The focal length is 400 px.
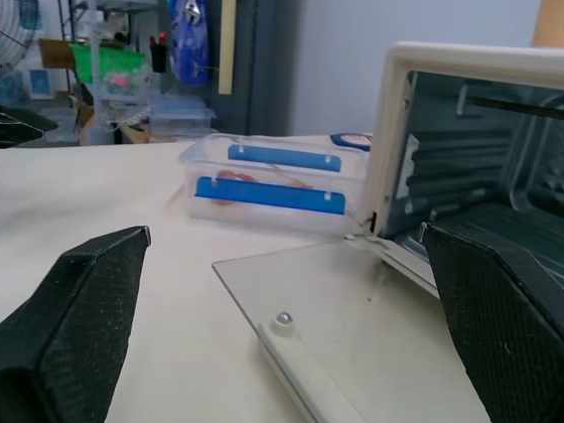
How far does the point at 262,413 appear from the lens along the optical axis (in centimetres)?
21.2

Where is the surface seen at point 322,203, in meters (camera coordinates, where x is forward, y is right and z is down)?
(0.394, 0.040, -0.008)

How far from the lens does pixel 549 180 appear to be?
0.406 meters

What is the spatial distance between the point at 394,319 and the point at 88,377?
25.9cm

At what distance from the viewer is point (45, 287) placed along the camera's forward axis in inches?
2.62

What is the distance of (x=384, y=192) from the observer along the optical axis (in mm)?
337

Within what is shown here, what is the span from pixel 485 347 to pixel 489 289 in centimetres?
1.1

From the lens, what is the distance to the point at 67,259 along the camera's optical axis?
2.87 inches

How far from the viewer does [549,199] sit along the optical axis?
411mm

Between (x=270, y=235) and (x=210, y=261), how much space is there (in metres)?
0.081

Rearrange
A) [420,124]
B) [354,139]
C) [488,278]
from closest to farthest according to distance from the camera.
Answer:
1. [488,278]
2. [420,124]
3. [354,139]

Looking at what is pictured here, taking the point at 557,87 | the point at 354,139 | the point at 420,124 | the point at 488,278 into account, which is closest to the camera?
the point at 488,278

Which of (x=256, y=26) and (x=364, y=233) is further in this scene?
(x=256, y=26)

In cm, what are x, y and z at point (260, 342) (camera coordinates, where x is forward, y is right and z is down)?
(24.8, -1.4, 8.2)

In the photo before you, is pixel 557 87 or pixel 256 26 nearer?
pixel 557 87

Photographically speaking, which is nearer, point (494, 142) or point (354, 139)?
point (494, 142)

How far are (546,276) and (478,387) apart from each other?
0.026 m

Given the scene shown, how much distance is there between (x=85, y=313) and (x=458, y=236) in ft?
0.250

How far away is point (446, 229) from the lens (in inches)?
3.74

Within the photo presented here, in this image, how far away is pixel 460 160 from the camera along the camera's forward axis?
36.9cm

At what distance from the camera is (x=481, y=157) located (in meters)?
0.385

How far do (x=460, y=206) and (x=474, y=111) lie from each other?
0.095 meters

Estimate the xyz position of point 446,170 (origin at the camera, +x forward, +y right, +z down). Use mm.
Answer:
(363, 149, -37)
